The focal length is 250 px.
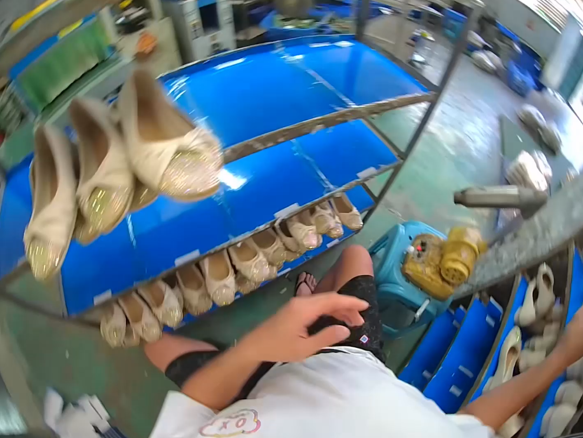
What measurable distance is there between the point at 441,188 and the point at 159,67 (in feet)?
7.349

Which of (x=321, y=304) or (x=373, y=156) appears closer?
(x=321, y=304)

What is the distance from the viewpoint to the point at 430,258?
2.382 ft

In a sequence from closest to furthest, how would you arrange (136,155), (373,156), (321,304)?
(136,155) → (321,304) → (373,156)

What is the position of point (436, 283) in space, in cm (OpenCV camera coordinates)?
(46.8, 20.2, 69.5)

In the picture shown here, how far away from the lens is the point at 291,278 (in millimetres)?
1209

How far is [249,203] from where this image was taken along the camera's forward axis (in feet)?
2.214

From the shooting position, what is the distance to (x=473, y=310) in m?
0.784

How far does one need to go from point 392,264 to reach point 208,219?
0.607m

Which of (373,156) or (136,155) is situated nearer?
(136,155)

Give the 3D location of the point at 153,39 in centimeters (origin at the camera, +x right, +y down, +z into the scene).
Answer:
(-98.4, -133.5, 129.3)

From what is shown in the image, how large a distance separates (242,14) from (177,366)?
244.6 cm

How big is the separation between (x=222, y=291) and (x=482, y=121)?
2.841 m

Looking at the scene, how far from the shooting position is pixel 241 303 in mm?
1274

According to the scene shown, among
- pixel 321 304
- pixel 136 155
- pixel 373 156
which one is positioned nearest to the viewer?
pixel 136 155

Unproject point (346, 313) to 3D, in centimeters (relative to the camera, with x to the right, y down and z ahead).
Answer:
(7.6, 12.7, 32.1)

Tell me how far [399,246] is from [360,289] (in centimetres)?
23.1

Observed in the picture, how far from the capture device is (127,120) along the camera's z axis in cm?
25.3

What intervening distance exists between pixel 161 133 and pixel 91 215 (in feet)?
0.485

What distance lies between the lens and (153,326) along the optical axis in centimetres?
56.0

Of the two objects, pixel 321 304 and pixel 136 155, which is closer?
pixel 136 155

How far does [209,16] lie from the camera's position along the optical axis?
1758mm

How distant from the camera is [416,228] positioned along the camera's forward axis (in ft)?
2.883
